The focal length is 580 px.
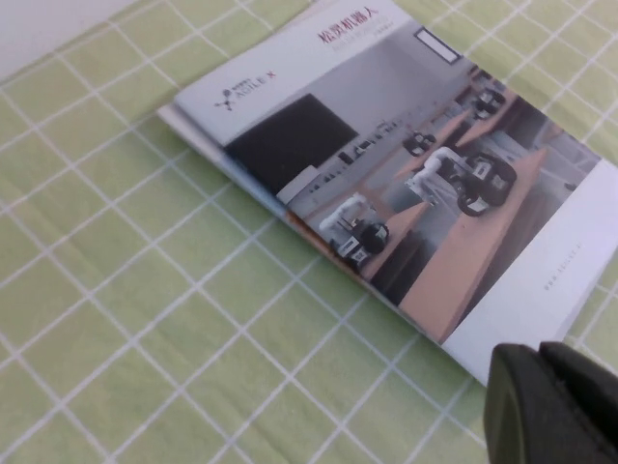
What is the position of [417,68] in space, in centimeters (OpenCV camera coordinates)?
(9.5, -14.6, 49.6)

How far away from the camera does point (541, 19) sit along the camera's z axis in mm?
571

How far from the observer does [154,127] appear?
439mm

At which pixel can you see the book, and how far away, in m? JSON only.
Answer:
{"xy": [386, 184], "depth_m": 0.423}

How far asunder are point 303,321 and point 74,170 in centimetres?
19.0

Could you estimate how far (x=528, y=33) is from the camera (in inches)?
22.00

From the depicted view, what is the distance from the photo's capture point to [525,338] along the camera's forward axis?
374 millimetres

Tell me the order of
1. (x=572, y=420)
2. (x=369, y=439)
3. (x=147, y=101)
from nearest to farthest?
(x=572, y=420) < (x=369, y=439) < (x=147, y=101)

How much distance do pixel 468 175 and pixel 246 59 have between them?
7.87 inches

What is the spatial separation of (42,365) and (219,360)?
0.327 feet

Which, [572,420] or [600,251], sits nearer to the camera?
[572,420]

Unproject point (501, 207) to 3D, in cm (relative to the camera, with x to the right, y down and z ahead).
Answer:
(14.4, -2.4, 42.9)

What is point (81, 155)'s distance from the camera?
1.356ft

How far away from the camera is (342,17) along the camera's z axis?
516mm

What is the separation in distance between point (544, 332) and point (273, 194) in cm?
19.9

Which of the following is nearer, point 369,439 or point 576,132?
point 369,439

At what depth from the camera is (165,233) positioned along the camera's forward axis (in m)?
0.40

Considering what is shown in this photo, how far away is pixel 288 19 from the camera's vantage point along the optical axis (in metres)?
0.52
